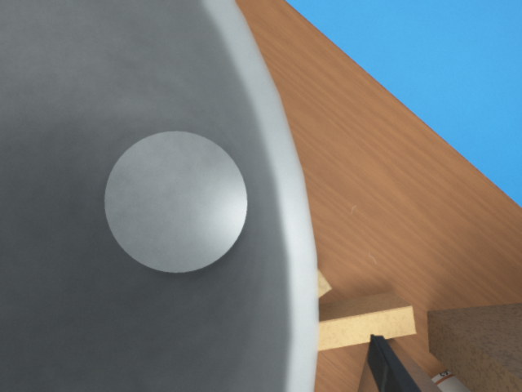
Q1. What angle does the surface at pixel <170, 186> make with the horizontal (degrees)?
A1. 0°

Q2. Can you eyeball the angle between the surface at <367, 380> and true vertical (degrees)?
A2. 0°

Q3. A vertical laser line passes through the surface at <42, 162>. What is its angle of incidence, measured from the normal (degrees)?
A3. 87°

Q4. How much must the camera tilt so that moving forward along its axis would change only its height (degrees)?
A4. 3°

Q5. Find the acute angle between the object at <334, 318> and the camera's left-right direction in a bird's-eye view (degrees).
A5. 9°

